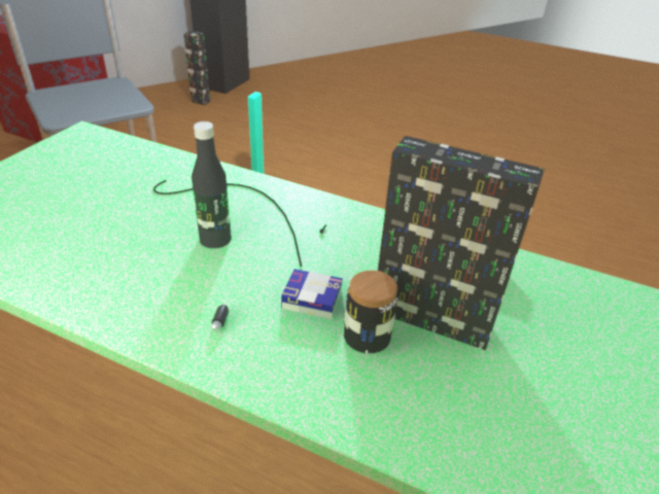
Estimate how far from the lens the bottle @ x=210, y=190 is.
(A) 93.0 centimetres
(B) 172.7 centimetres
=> A
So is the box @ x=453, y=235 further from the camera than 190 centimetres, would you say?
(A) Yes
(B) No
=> B
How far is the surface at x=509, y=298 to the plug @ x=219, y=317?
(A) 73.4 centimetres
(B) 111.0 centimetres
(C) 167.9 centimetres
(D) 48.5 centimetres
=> D
